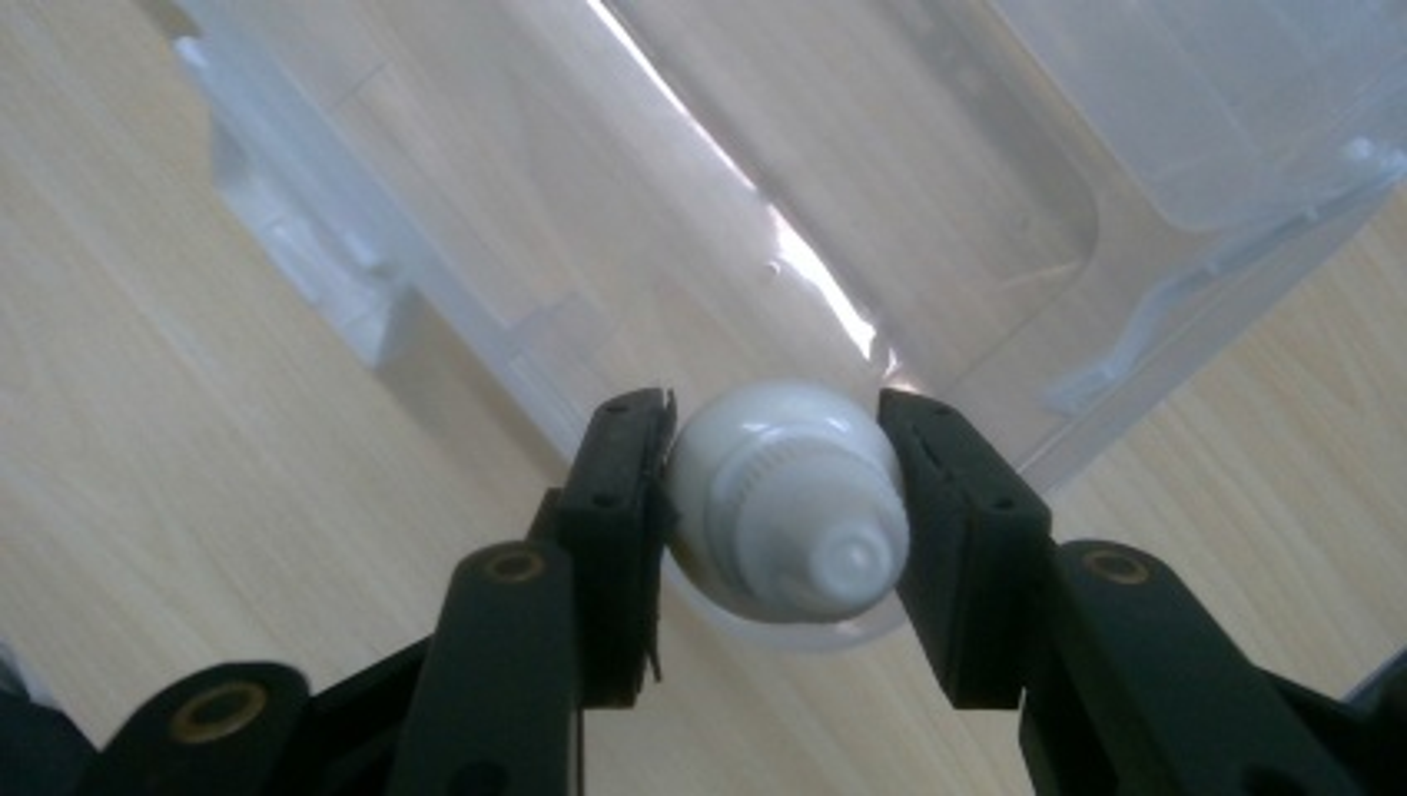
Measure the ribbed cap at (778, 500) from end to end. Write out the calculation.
Physical size ≈ 2.8 cm
Edges: (668, 500), (904, 500)
Size in the image = 904 - 668 = 236 px
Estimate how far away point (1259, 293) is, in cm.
25.7
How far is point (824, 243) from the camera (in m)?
0.252
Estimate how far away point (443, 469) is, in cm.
25.0
